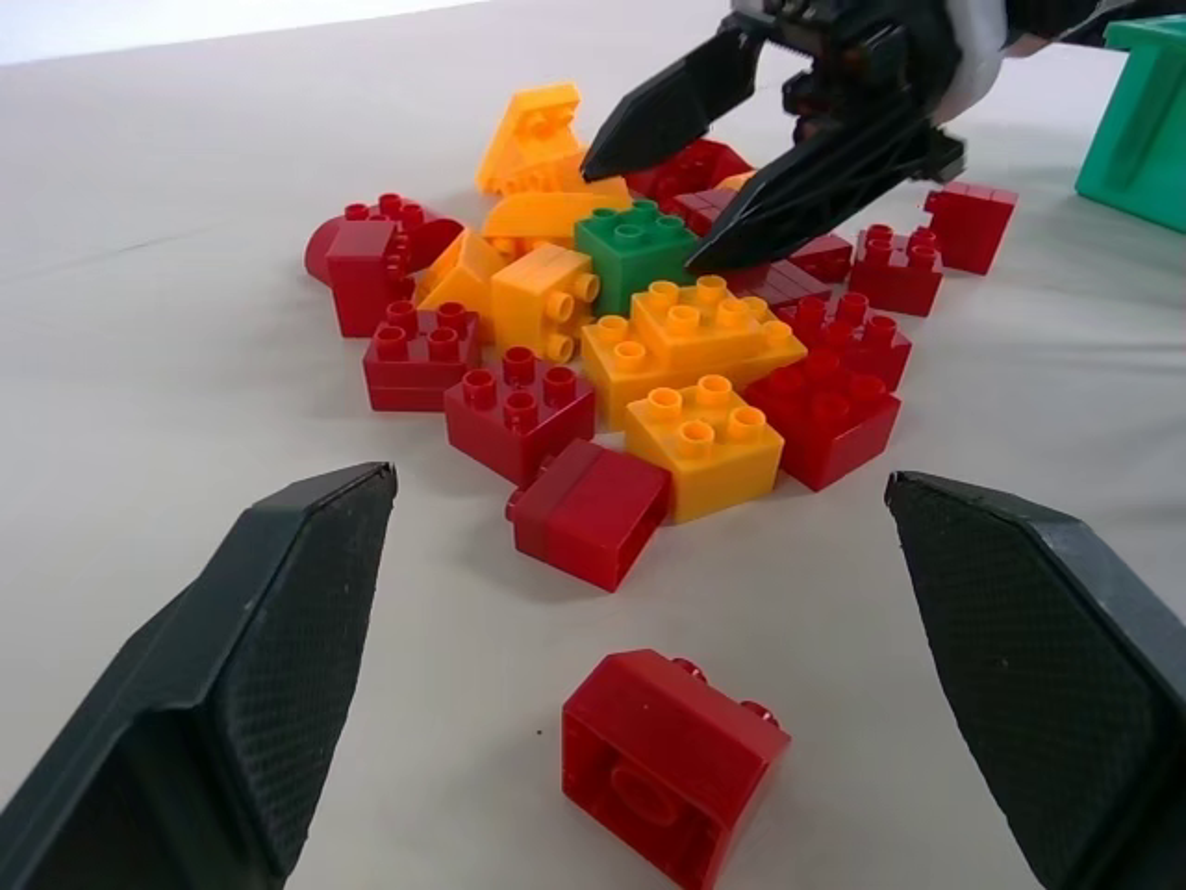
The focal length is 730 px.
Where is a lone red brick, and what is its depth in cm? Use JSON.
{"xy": [668, 759], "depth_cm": 11.3}
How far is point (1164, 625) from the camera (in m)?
0.06
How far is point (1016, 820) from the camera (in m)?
0.07
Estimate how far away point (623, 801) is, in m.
0.12
